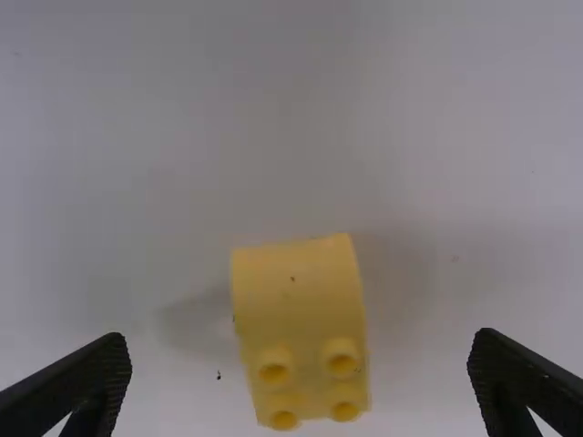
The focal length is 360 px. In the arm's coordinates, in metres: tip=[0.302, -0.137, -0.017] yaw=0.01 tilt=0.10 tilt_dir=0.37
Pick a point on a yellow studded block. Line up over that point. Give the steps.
Yellow studded block: pixel (302, 329)
Going straight down, the gripper lands at: (301, 350)
Offset right in the picture ≈ 0.000 m
Offset up in the picture ≈ 0.011 m
Picture right, in the arm's axes = (cos(yaw), sin(yaw)) = (cos(0.01), sin(0.01)) = (1.000, 0.010)
Picture up, in the arm's axes = (-sin(yaw), cos(yaw)) = (-0.010, 1.000)
Move = offset right × picture right + offset up × picture up = 0.000 × (1.000, 0.010) + 0.011 × (-0.010, 1.000) = (0.000, 0.011) m
Target = tip + move = (0.302, -0.137) + (0.000, 0.011) = (0.302, -0.126) m
Distance to move = √(0.000² + 0.011²) = 0.011 m
Already lined up (within 0.02 m)? 0.011 < 0.02, so yes
